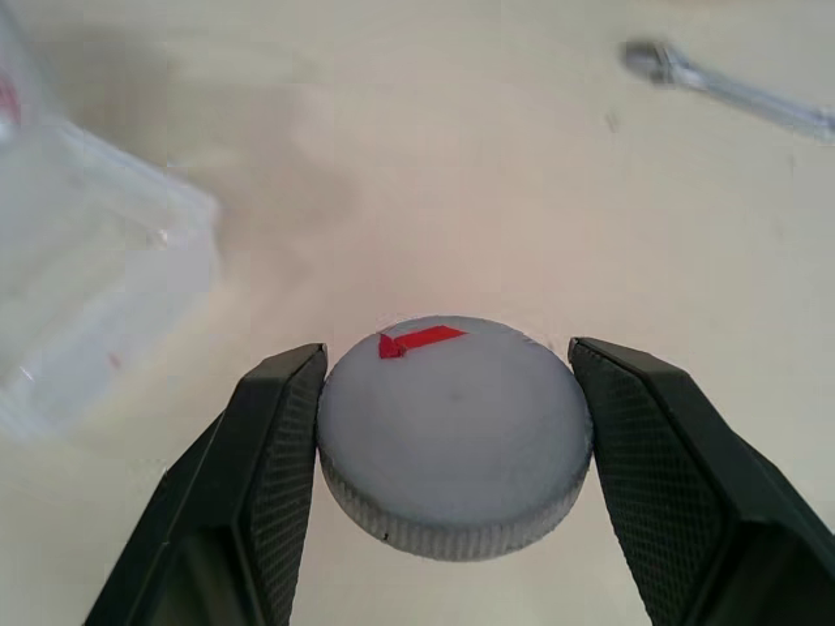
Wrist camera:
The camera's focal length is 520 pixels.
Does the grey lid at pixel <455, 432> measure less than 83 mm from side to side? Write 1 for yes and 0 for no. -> 1
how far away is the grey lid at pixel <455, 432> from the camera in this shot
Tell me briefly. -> The grey lid at pixel <455, 432> is at a depth of 85 mm.
